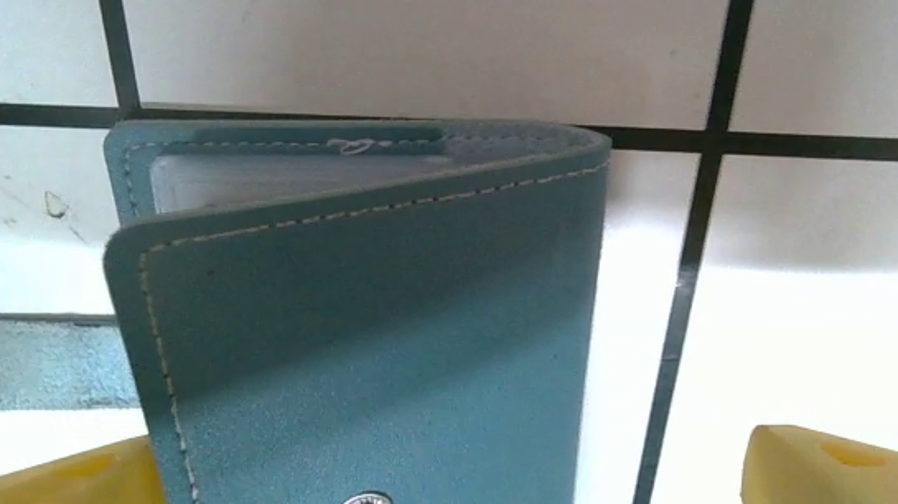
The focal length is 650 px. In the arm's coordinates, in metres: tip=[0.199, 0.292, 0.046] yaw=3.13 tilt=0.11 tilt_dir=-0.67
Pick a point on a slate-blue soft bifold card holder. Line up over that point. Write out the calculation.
Slate-blue soft bifold card holder: pixel (355, 302)
Where the gripper would land: (469, 428)
Offset right in the picture ≈ -0.013 m
Offset up in the picture ≈ 0.027 m
Picture right, in the arm's axes = (cos(yaw), sin(yaw)) = (cos(3.13), sin(3.13)) = (-1.000, 0.012)
Picture up, in the arm's axes = (-sin(yaw), cos(yaw)) = (-0.012, -1.000)
Move = offset right × picture right + offset up × picture up = -0.013 × (-1.000, 0.012) + 0.027 × (-0.012, -1.000) = (0.013, -0.027) m
New position = tip + move = (0.199, 0.292) + (0.013, -0.027) = (0.212, 0.265) m
Length of the move = √(0.013² + (-0.027)²) = 0.030 m
Lined up already (within 0.02 m)? 0.030 ≥ 0.02, so no
